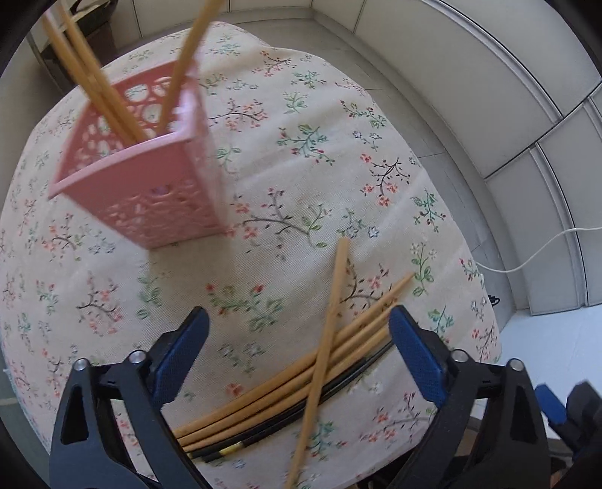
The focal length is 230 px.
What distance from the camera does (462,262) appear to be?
18.4 cm

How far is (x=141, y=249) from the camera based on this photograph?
149 mm

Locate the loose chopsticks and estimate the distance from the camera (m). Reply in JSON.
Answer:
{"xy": [300, 379], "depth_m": 0.139}

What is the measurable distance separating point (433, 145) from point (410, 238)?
23.92 inches

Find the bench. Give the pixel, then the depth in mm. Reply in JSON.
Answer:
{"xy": [309, 187], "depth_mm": 180}

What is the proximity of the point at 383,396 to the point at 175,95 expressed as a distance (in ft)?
0.771

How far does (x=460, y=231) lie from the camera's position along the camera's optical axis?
19.4 centimetres

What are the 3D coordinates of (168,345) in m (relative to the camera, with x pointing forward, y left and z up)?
(0.071, 0.050, -0.037)

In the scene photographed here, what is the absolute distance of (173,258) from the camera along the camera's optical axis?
0.151 m

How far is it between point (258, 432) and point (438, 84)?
81.0 cm

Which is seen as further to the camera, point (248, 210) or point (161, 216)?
point (248, 210)

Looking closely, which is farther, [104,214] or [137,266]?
[137,266]

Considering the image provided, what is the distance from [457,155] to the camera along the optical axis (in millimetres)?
553

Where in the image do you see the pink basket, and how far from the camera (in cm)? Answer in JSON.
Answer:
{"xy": [150, 180], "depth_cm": 8.0}

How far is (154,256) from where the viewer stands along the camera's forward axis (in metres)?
0.149

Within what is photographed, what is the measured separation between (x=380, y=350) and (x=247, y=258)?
11.9 cm

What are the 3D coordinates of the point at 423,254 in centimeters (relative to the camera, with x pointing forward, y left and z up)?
(18.0, -10.6, -0.7)

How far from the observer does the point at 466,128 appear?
454 millimetres

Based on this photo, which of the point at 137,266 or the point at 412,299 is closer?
the point at 137,266

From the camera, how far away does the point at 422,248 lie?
18.1cm
